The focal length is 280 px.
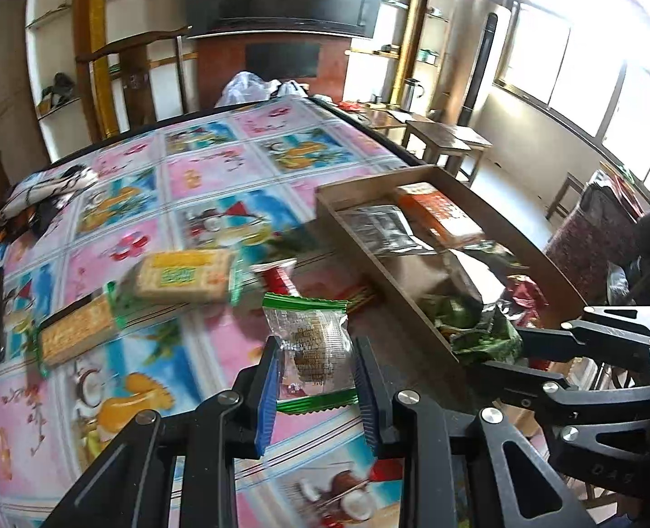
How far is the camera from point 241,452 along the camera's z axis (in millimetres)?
64

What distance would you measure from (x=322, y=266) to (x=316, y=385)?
0.566 ft

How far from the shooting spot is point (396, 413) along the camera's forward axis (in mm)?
74

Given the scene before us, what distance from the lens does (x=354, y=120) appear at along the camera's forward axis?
0.546 meters

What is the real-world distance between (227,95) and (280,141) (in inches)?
40.21

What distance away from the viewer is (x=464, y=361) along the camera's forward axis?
123 mm

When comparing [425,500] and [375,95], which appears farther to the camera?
[375,95]

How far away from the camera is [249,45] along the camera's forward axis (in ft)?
3.944

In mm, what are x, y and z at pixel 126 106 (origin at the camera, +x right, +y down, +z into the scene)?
(-734, -599, 722)

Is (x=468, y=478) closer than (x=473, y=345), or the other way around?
(x=468, y=478)

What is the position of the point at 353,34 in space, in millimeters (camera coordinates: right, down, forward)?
(201, -1517, 1376)

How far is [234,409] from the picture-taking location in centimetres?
7.2

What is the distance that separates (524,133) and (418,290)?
304.9cm

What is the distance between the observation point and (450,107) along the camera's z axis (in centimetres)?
232.9

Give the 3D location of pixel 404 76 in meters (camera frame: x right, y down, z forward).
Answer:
(0.688, -1.611, 1.940)

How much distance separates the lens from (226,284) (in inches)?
8.34

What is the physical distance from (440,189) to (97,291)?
43.3 cm

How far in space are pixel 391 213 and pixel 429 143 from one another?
134.2 cm

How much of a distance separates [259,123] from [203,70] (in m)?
1.179

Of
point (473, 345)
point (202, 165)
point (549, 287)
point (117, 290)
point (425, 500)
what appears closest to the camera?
point (425, 500)

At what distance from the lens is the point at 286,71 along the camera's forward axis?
1.460 meters

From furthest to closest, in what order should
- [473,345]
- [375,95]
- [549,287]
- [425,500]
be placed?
[375,95] → [549,287] → [473,345] → [425,500]

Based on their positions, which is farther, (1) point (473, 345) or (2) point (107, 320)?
(2) point (107, 320)
